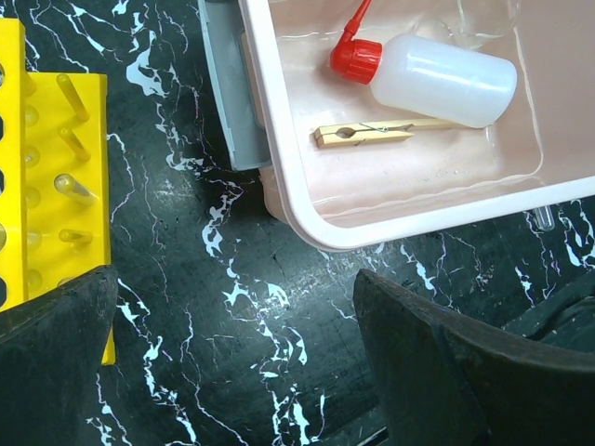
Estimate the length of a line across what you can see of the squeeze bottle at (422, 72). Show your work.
Actual size ~ 14.9 cm
Edges: (342, 37), (505, 109)
Size in pixels = sqrt((505 - 342)**2 + (109 - 37)**2) = 178 px
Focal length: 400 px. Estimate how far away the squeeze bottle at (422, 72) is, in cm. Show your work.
Depth = focal length * actual size / size in pixels = 400 * 14.9 / 178 = 33.5 cm
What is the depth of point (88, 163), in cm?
31.5
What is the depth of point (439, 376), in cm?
8.6
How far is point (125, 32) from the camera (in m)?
0.338
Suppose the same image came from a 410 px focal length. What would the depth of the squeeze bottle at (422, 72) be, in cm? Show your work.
Depth = focal length * actual size / size in pixels = 410 * 14.9 / 178 = 34.3 cm
